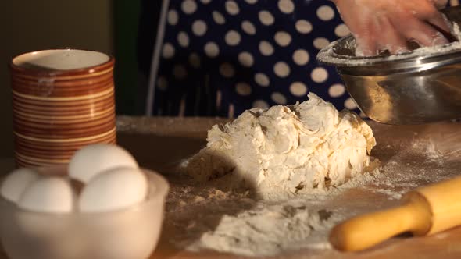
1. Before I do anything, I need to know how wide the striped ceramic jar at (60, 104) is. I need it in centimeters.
11.5 centimeters
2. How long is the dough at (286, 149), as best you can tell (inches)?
7.8 inches
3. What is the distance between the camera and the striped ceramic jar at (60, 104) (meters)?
1.135 meters
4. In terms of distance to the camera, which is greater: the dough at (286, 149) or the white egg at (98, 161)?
the dough
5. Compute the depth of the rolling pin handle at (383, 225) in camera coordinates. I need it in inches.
42.2 inches
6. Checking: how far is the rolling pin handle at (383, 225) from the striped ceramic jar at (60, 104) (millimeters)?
333 millimeters
